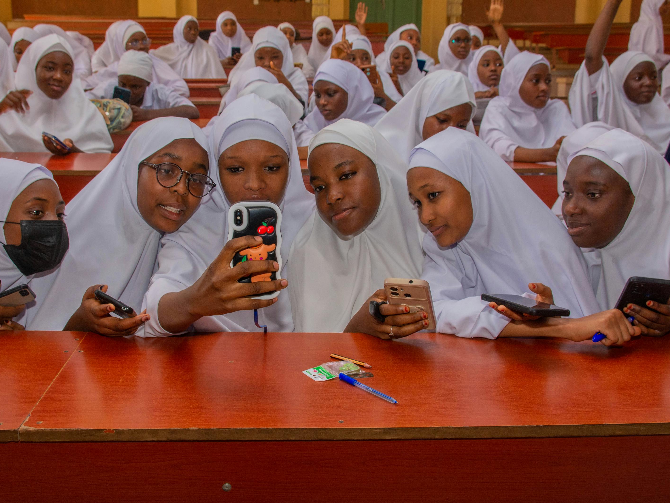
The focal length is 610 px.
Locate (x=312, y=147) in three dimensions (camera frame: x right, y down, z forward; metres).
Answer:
(-0.08, -0.36, 2.09)

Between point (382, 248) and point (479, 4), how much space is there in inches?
573

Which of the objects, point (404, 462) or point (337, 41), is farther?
point (337, 41)

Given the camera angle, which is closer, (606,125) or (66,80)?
(606,125)

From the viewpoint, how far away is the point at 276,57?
6917mm

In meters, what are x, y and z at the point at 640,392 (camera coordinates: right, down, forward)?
(0.66, 0.30, 1.35)

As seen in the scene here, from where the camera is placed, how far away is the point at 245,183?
6.34 ft

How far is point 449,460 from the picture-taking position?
1.24 metres

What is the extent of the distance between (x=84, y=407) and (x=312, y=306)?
38.2 inches

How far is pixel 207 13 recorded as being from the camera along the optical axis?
14.7 meters

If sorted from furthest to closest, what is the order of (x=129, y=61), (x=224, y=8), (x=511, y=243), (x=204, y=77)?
(x=224, y=8)
(x=204, y=77)
(x=129, y=61)
(x=511, y=243)

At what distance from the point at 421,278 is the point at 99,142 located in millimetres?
3258

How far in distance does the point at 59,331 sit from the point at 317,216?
93cm

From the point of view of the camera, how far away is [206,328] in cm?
175

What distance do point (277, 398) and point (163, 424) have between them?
0.24 meters

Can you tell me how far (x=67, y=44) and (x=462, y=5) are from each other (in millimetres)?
12454

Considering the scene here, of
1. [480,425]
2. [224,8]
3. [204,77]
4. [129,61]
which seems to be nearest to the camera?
[480,425]

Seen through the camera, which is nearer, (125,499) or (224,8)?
(125,499)

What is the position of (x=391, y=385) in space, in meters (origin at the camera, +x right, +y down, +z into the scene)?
(0.13, 0.30, 1.37)

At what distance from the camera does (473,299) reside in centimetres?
174

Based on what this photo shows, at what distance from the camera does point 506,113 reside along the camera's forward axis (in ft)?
15.7

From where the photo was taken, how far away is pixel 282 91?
16.2 ft

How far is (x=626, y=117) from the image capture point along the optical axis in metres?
4.98
